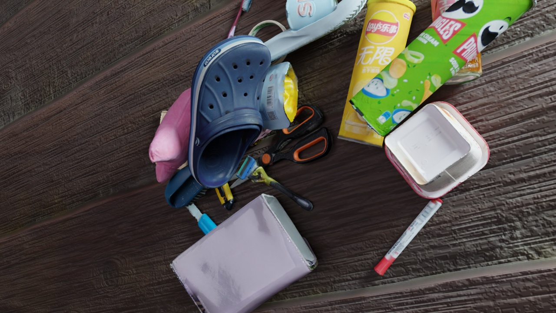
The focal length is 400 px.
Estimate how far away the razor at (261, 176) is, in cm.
68.4
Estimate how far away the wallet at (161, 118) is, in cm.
80.4
